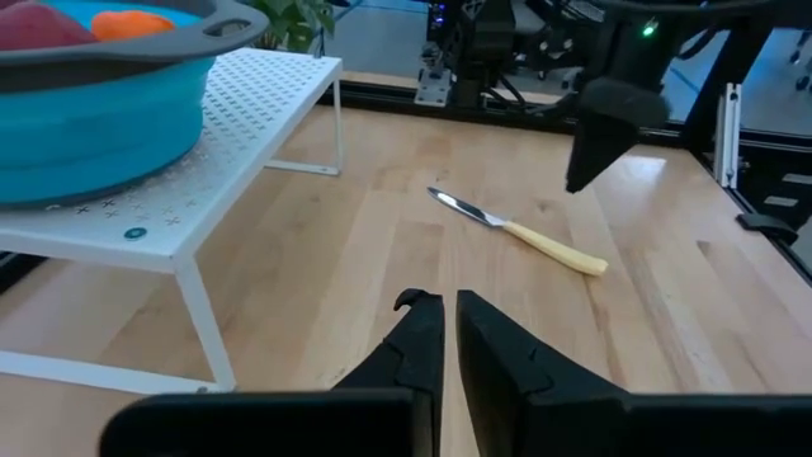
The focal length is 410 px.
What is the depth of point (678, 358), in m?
0.327
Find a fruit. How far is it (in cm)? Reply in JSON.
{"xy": [34, 27], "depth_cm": 16.2}
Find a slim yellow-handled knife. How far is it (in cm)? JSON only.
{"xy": [581, 262], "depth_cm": 39.7}
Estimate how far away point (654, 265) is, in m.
0.416
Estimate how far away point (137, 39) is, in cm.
16.1
